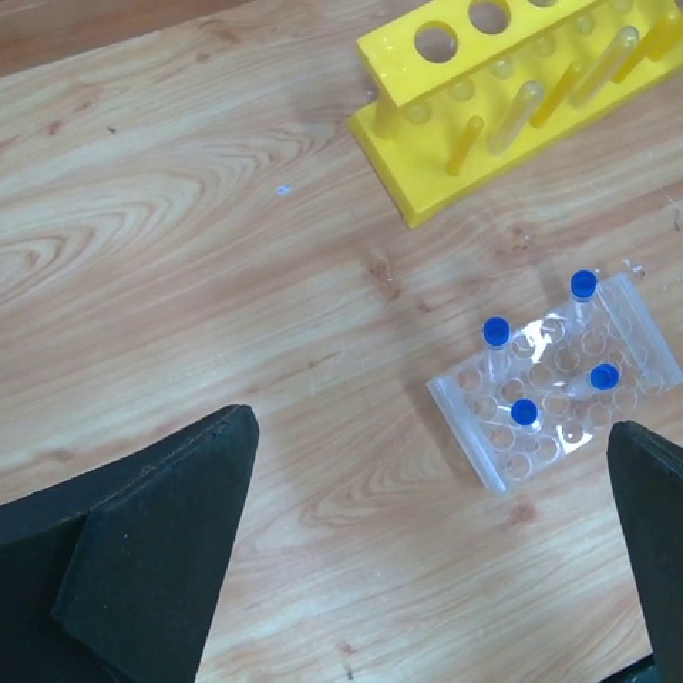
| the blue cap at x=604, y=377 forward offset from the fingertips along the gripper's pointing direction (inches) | 4.2 |
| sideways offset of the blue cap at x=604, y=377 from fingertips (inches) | right 3.3 |
